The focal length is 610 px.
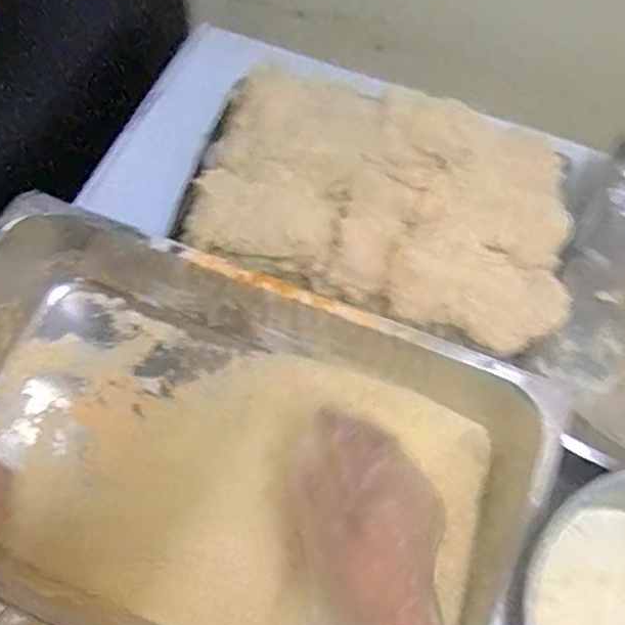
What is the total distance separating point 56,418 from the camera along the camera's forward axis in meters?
0.576

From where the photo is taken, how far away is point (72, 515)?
0.530 m

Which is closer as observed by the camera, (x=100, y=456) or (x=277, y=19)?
(x=100, y=456)

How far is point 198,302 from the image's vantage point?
591mm

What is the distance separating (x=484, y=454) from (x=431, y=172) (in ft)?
0.856

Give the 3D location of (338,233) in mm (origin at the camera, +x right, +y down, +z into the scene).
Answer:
(20, -66, 559)

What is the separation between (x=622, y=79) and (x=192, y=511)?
2.191 feet

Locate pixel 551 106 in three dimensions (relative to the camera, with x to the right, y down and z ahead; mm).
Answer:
(275, -233, 783)

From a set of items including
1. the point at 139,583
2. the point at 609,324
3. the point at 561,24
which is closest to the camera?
the point at 139,583

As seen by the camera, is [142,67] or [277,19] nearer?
[277,19]

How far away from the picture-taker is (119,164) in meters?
0.740

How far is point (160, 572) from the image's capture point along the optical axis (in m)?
0.508

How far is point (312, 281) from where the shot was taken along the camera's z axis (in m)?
0.579

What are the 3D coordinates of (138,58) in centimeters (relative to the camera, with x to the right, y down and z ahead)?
(-25.9, -36.6, 93.8)

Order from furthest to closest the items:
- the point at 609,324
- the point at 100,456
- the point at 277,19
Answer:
the point at 277,19 > the point at 609,324 > the point at 100,456

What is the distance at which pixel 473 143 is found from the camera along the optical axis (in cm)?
60.4

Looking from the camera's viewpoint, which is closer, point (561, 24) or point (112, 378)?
point (112, 378)

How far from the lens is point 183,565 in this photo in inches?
20.15

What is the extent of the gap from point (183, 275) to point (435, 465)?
28.7 cm

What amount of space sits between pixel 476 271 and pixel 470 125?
143 mm

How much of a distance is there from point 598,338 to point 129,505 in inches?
18.73

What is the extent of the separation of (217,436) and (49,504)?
0.167 meters

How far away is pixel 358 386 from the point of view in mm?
579
